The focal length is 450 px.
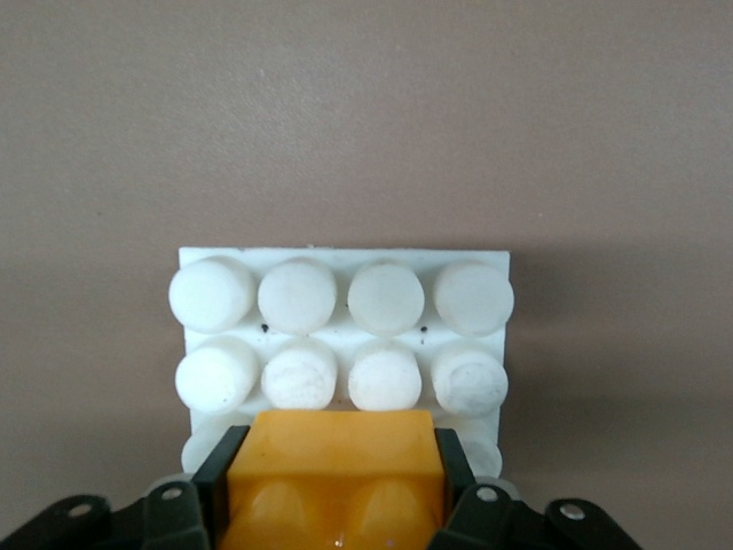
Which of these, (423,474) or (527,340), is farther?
(527,340)

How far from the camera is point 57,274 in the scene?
0.584 ft

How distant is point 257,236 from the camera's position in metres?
0.176

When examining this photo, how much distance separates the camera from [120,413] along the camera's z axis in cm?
18.9

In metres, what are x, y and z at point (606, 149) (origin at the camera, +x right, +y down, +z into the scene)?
(0.091, -0.050, 0.170)

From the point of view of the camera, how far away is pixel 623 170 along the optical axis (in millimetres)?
171

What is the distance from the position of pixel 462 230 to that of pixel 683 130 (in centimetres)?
9.2

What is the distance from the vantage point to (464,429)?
6.71 inches

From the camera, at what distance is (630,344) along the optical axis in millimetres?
184

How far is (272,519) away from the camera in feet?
0.368

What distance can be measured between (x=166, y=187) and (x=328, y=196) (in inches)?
2.48

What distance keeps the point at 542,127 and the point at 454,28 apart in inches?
1.94

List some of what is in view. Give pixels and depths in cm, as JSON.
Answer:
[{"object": "yellow block", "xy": [333, 460], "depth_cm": 12.9}]

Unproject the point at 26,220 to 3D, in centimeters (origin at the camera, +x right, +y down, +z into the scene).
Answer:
(-13.6, -2.3, 17.4)

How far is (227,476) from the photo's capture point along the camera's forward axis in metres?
0.124

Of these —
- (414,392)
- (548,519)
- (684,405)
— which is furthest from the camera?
(684,405)

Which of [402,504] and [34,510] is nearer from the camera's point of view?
[402,504]

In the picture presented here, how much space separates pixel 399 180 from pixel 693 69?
0.384 feet
